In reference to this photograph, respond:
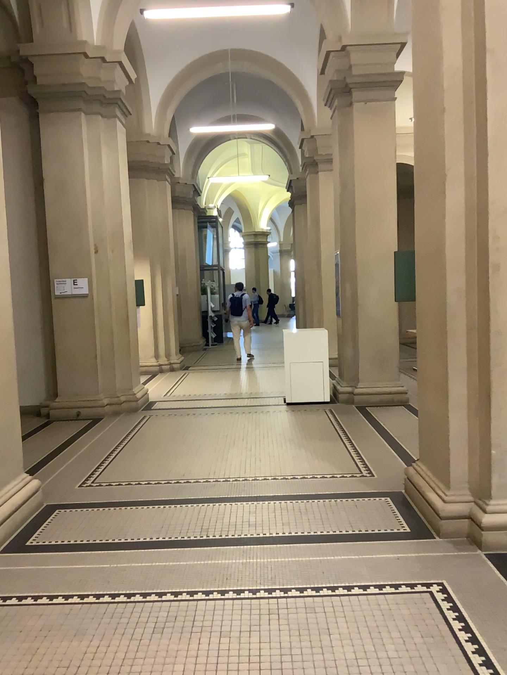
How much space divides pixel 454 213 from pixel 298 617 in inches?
94.3

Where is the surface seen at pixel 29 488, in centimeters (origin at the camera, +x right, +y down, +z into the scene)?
(-161, 114, 404)

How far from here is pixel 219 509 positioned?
13.1 feet

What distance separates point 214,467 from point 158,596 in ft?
6.81

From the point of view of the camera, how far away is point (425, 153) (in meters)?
3.56

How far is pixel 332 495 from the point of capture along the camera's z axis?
13.6ft

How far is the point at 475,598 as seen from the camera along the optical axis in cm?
273

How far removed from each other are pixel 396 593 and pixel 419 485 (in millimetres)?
1134

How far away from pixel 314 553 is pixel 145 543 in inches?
41.0

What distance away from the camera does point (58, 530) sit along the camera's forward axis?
12.1 ft

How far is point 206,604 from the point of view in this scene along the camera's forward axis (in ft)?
9.05

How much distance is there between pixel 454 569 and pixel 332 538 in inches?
29.0

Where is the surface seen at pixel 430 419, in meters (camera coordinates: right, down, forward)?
(1.21, 0.61, 3.83)

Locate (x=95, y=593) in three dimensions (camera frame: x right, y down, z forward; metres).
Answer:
(-0.81, 1.36, 2.90)

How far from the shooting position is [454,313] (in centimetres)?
343

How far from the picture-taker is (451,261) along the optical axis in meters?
3.41

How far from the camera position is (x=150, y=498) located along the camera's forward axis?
4223 mm
